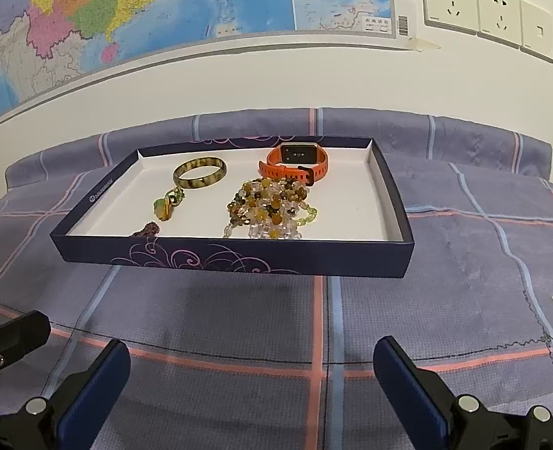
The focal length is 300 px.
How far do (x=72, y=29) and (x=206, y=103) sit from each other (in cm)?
27.8

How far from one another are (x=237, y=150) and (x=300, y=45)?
0.569ft

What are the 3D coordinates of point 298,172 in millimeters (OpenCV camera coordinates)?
(22, -52, 294)

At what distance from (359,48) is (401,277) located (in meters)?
0.315

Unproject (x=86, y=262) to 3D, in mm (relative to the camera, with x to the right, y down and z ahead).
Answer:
(-170, 30, 232)

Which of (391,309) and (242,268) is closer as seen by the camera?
(391,309)

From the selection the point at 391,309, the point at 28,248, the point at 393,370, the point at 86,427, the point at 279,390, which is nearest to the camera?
the point at 86,427

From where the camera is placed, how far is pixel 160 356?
0.157m

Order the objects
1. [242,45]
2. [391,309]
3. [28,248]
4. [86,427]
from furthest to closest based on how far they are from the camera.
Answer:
[242,45] > [28,248] > [391,309] > [86,427]

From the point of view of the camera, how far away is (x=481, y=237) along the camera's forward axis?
0.222 meters

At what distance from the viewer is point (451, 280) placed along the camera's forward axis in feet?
0.618

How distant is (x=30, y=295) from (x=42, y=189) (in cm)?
27.5

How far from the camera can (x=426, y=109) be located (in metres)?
0.381

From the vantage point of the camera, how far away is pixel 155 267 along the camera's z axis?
0.728 ft

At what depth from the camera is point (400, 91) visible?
14.72 inches

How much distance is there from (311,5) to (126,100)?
1.020 feet

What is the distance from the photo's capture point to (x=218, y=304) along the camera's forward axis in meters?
0.189

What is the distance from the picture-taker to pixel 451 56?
0.329 metres

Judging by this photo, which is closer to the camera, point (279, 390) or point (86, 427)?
point (86, 427)

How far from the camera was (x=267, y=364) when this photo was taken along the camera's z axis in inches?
5.99

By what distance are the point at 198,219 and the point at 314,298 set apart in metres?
0.135

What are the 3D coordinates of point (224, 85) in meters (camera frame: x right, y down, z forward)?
(-0.071, -0.201, 0.397)

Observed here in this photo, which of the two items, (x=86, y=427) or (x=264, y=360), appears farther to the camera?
(x=264, y=360)
